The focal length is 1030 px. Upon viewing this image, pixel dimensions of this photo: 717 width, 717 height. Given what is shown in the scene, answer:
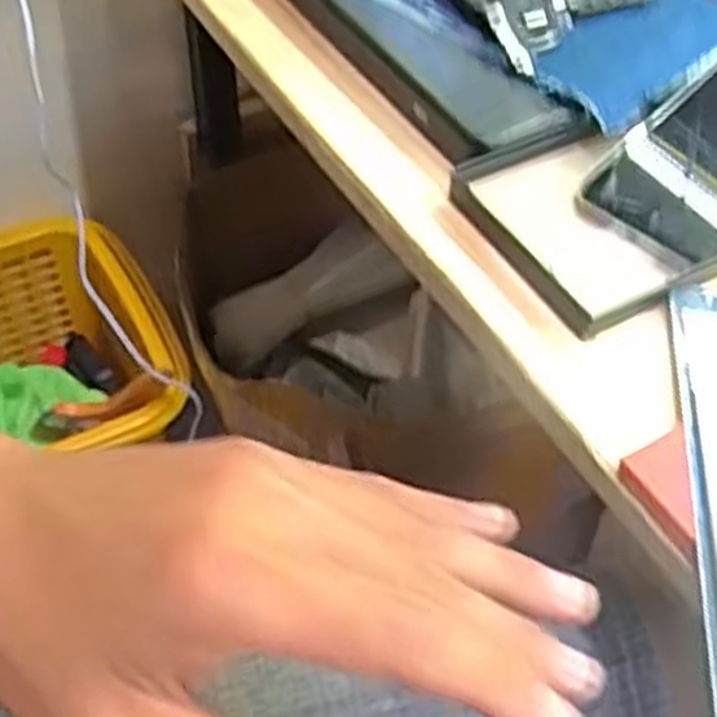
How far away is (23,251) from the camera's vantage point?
2.924ft

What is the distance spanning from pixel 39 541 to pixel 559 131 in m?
0.298

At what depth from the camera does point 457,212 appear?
43.8cm

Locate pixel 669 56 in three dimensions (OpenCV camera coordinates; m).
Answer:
(0.147, -0.142, 0.466)

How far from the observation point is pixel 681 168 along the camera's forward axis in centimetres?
71.6

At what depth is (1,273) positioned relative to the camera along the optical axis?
2.934 feet

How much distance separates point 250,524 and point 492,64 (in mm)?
306

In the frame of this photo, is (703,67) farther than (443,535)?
Yes

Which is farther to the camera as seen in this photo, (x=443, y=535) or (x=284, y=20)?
(x=284, y=20)

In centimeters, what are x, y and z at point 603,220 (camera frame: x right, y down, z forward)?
(10.4, -5.8, 42.6)

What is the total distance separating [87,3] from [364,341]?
1.241ft

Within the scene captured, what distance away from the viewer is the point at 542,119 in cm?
44.6

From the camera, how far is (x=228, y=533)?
0.227 m

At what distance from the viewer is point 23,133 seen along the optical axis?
0.829 meters

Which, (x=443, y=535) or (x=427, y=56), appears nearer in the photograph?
(x=443, y=535)

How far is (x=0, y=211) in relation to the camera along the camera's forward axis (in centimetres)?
87.1

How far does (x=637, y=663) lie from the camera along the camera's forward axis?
0.404m

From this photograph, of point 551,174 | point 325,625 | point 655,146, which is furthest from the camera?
point 655,146

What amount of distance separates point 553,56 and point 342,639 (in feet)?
1.089

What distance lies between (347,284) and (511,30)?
1.618 feet

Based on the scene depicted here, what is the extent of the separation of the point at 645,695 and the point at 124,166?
2.237 ft

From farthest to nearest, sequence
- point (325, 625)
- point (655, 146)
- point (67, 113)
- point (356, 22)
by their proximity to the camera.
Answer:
point (67, 113)
point (655, 146)
point (356, 22)
point (325, 625)

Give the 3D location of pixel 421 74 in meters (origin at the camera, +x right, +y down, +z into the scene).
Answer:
(0.030, -0.138, 0.487)
